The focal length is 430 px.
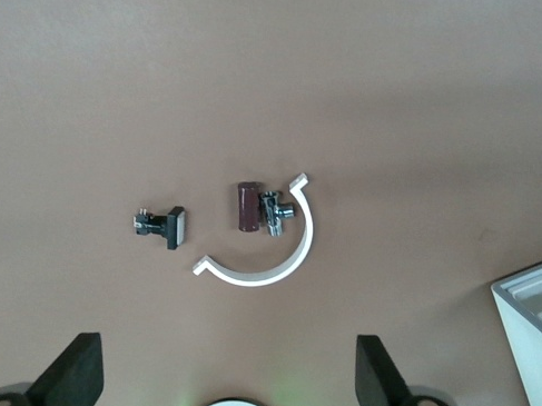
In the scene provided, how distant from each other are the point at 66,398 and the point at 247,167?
45.0 centimetres

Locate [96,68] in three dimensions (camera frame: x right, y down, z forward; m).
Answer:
(-0.210, -0.162, 0.507)

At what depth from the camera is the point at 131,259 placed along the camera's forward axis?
59.2 cm

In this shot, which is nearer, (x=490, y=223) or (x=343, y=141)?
(x=343, y=141)

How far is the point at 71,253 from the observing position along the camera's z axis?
0.58m

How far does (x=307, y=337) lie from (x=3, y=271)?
0.45 meters

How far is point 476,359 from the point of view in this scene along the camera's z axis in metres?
0.68

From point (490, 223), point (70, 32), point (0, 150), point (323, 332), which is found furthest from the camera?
point (323, 332)

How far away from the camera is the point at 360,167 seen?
0.57 meters

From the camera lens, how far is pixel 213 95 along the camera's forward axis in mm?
527

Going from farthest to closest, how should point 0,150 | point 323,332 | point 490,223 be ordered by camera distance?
1. point 323,332
2. point 490,223
3. point 0,150

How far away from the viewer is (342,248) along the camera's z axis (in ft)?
1.99

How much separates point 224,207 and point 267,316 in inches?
7.10

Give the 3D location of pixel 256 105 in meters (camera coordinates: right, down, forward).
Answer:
(-0.018, -0.122, 0.534)

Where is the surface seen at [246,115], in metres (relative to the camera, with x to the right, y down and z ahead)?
(-0.031, -0.110, 0.538)

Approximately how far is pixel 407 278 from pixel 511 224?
0.16m

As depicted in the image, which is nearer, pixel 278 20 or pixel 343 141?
pixel 278 20

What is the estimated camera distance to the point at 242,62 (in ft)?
1.70

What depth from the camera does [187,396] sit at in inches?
26.53

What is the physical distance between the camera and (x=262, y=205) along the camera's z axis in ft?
1.87

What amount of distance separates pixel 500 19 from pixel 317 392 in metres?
0.58

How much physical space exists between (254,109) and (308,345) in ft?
1.18
